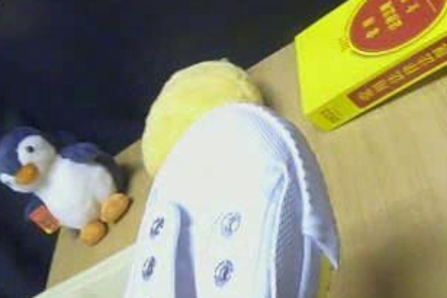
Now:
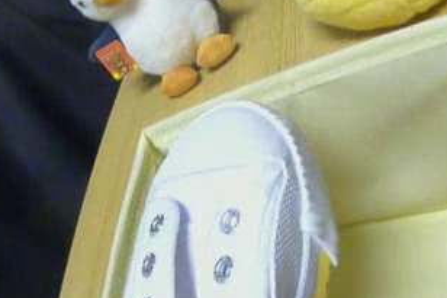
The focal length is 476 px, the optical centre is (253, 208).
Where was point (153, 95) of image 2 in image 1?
[77, 243]
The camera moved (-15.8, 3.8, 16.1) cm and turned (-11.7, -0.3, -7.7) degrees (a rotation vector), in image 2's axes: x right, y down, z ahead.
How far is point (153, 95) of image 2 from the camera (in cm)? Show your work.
Match in image 1: (77, 243)
Lens distortion: too large to triangulate
Estimated depth ≈ 61.5 cm
